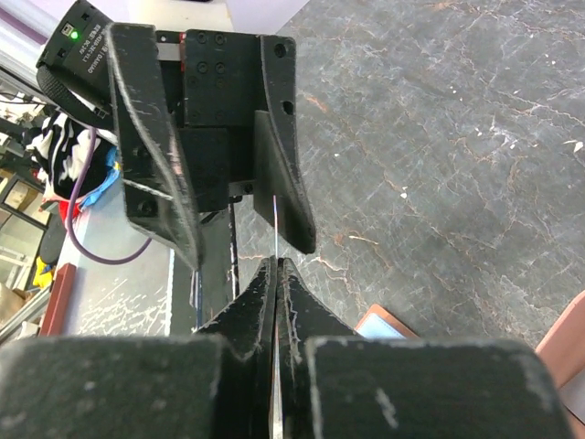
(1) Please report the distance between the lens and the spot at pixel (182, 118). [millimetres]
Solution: 215
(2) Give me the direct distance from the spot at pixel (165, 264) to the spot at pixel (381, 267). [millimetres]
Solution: 353
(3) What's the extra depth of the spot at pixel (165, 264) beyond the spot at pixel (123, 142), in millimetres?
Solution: 378
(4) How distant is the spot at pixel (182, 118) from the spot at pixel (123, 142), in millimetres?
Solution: 35
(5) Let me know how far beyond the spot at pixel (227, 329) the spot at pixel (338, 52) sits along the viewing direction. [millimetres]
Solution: 450
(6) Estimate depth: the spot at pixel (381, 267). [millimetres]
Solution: 336
